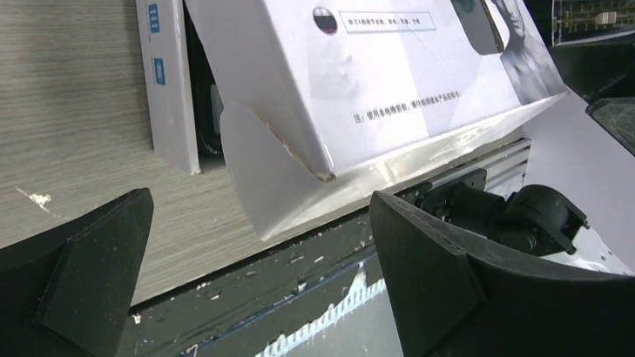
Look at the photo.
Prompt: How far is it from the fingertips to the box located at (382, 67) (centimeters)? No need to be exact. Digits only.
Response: 8

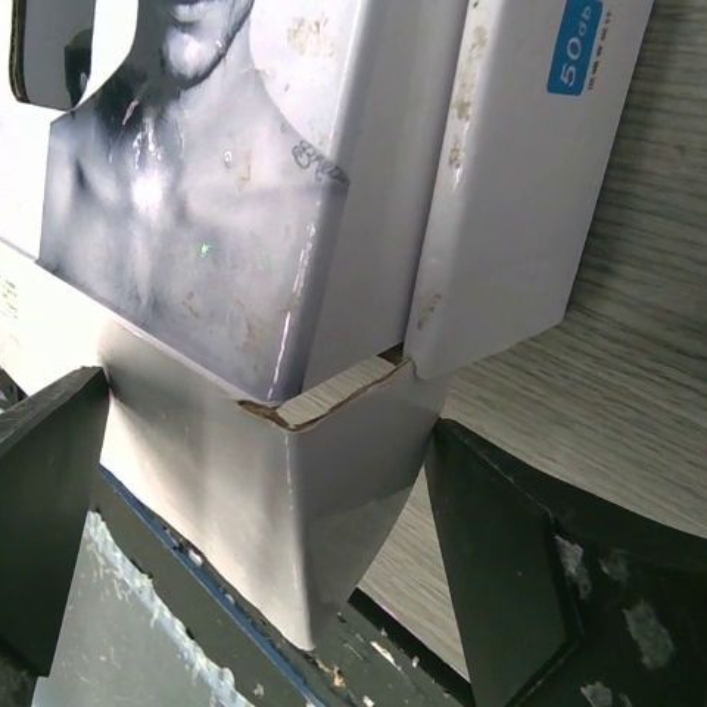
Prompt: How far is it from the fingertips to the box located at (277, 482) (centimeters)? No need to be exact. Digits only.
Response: 4

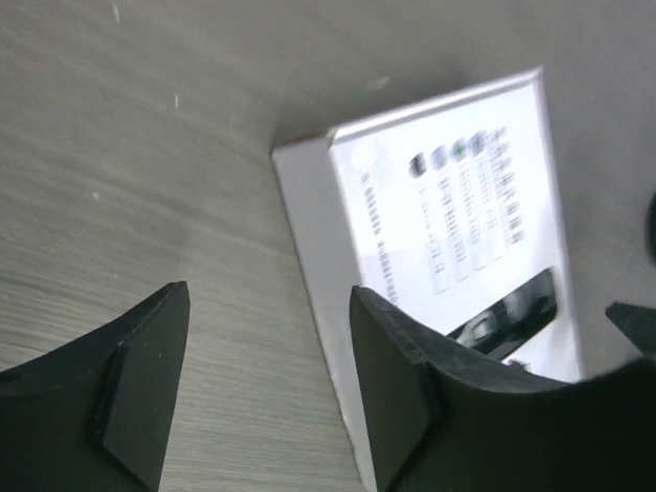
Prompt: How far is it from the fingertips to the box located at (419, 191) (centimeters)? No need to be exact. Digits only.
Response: 17

